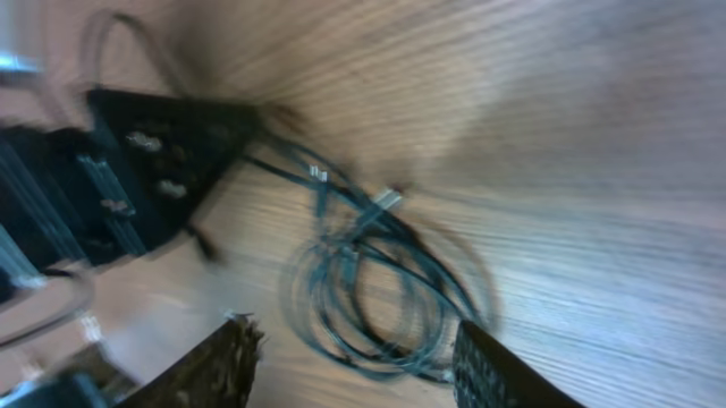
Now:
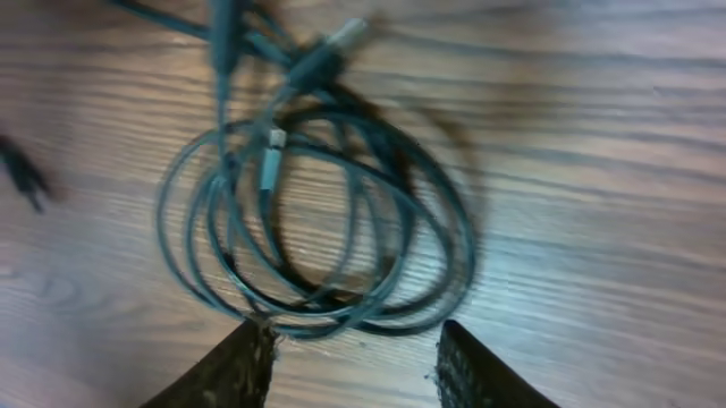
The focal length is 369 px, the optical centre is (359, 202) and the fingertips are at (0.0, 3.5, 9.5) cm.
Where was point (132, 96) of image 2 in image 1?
[270, 210]
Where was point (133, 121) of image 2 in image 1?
[270, 225]
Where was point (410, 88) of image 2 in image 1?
[438, 223]
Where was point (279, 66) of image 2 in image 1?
[354, 205]
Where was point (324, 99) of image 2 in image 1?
[383, 228]
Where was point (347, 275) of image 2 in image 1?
[405, 336]
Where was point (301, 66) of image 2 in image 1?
[365, 212]
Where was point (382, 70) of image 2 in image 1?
[420, 211]
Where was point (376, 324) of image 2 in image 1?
[429, 375]
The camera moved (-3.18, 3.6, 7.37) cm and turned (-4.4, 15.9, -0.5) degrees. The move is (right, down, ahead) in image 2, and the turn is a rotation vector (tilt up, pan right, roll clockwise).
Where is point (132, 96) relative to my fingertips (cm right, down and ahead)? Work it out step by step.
In image 1: (270, 210)
Lens distortion: small
With the camera's turn undone = (270, 210) rotated by (4.4, -15.9, 0.5) degrees = (150, 179)
Disparity in y = 179 - 96 = 83 px
Pixels from centre = 179 - 202 = -23 px
Depth = (focal length * move down - pixels from centre * move ahead) / disparity = (369 * 3.6 - (-23) * 7.37) / 83 = (1328.4 - (-169.51)) / 83 = 1497.91 / 83 = 18.0 cm
Right of the camera: about -11.2 cm
Down from the camera: about -5.2 cm
Offset = (right, down, depth) - fingertips = (-11.2, -5.2, 18.0) - (0.0, 3.5, 9.5) = (-11.2, -8.7, 8.5) cm
Between the fingers? no
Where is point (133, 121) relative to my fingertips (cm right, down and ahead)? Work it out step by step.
In image 1: (270, 225)
Lens distortion: small
With the camera's turn undone = (270, 225) rotated by (4.4, -15.9, 0.5) degrees = (151, 196)
Disparity in y = 196 - 121 = 75 px
Pixels from centre = 196 - 202 = -6 px
Depth = (focal length * move down - pixels from centre * move ahead) / disparity = (369 * 3.6 - (-6) * 7.37) / 75 = (1328.4 - (-44.22)) / 75 = 1372.62 / 75 = 18.3 cm
Right of the camera = (x - centre x) * depth / focal length = (133 - 359) * 18.3 / 369 = -11.2 cm
Down from the camera = (y - centre y) * depth / focal length = (121 - 202) * 18.3 / 369 = -4.0 cm
Offset = (right, down, depth) - fingertips = (-11.2, -4.0, 18.3) - (0.0, 3.5, 9.5) = (-11.2, -7.5, 8.8) cm
Between the fingers? no
